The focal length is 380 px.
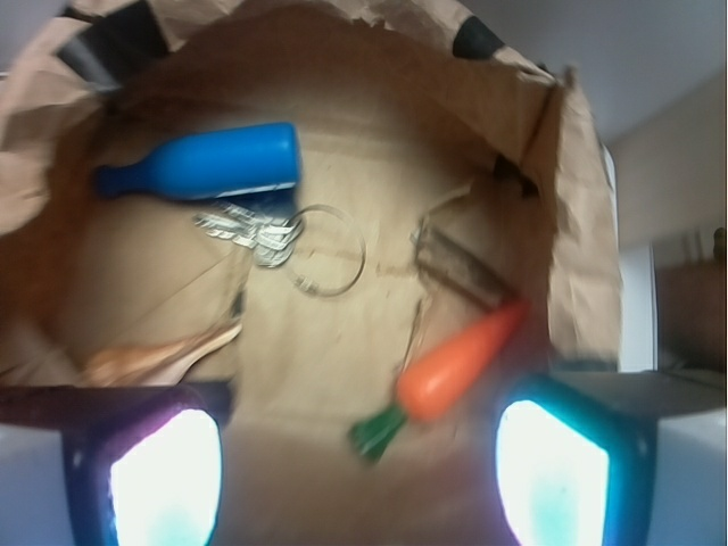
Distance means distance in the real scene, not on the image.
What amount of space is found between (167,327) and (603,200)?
21.1 cm

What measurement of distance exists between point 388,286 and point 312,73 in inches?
5.11

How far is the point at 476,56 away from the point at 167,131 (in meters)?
0.175

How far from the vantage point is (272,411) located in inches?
8.05

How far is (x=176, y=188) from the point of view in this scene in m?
0.194

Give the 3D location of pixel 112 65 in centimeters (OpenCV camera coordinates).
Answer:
(-8.5, -7.7, 12.8)

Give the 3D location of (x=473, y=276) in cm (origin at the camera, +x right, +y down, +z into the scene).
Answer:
(7.6, -0.1, 22.3)

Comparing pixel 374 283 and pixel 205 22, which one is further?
pixel 374 283

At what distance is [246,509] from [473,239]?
20.2 centimetres

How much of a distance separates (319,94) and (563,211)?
155 mm

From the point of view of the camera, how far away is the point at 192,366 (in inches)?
7.96

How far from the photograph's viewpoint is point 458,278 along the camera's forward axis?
22.3 centimetres

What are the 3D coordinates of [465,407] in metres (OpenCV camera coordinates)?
(0.067, 0.072, 0.208)

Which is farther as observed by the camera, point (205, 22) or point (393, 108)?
point (393, 108)

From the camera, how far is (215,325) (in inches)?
8.14

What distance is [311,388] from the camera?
0.209m

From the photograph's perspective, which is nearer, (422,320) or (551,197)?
(551,197)

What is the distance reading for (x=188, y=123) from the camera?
22.0 centimetres

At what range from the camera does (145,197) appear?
212mm

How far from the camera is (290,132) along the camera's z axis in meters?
0.193

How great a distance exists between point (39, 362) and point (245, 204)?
127 mm
